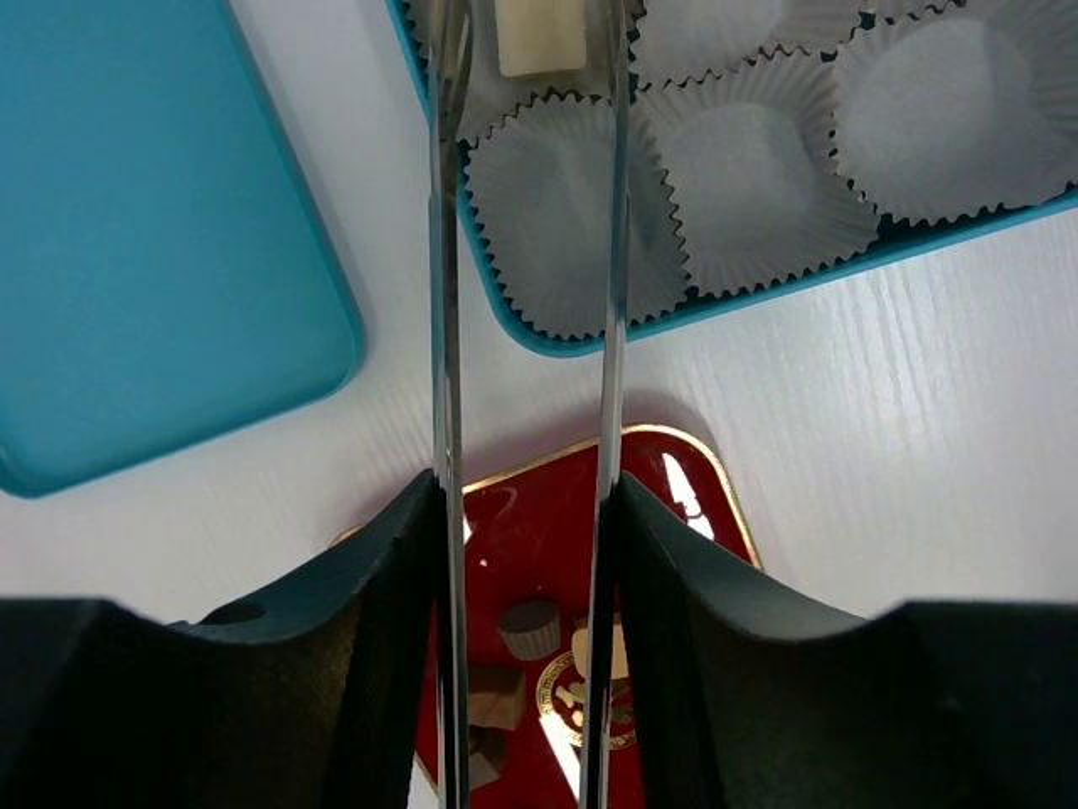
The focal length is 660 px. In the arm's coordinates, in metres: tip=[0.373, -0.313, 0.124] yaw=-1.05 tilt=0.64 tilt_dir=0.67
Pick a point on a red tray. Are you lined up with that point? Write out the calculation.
Red tray: at (529, 514)
Spot straight below the gripper: (560, 387)
Offset right in the image ≈ -0.012 m
Offset up in the image ≈ -0.054 m
Image right, in the arm's axes = (cos(yaw), sin(yaw)) = (cos(-1.05), sin(-1.05)) = (0.498, -0.867)
Image up, in the arm's axes = (-sin(yaw), cos(yaw)) = (0.867, 0.498)
Move = offset right × image right + offset up × image up = -0.012 × (0.498, -0.867) + (-0.054) × (0.867, 0.498) = (-0.053, -0.016) m
New position = tip + move = (0.373, -0.313) + (-0.053, -0.016) = (0.320, -0.329) m
Length of the move = √((-0.053)² + (-0.016)²) = 0.055 m
Lined up (within 0.02 m)? 0.055 ≥ 0.02, so no
